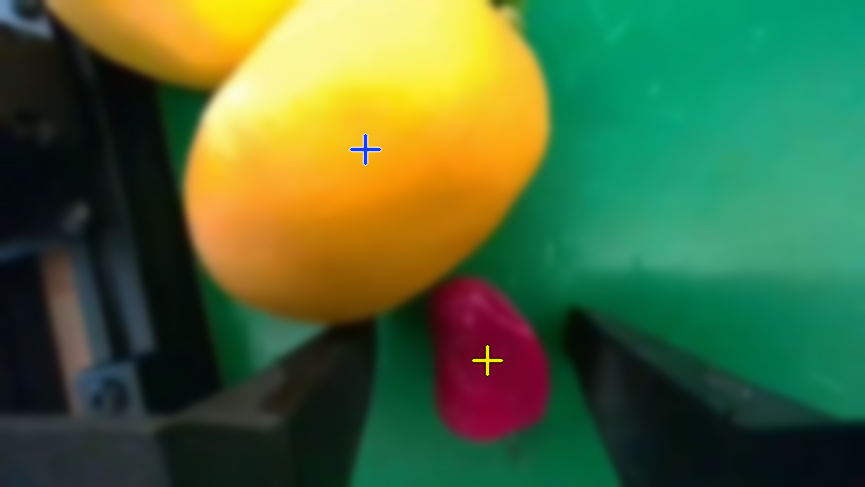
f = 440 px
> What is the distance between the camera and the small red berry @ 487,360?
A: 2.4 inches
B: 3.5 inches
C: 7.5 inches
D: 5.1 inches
B
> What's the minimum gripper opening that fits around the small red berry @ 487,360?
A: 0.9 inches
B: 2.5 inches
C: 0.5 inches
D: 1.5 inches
A
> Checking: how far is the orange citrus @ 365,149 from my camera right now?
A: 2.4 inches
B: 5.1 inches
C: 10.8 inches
A
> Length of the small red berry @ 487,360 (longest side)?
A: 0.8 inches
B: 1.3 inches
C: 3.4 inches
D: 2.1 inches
B
